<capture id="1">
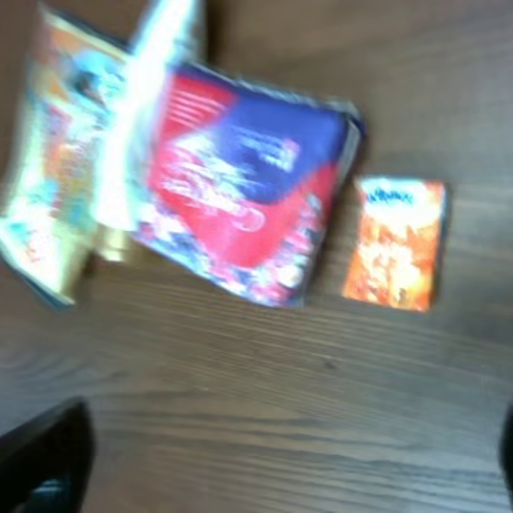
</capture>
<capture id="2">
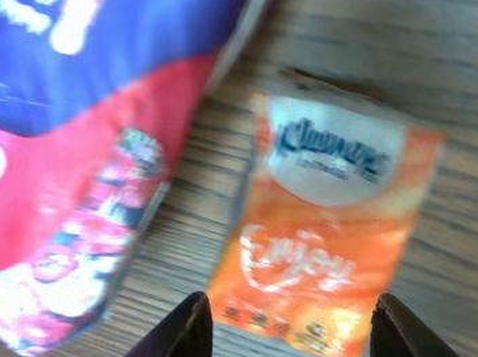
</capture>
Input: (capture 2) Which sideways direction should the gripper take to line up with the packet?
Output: right
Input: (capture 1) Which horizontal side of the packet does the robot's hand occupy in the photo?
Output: left
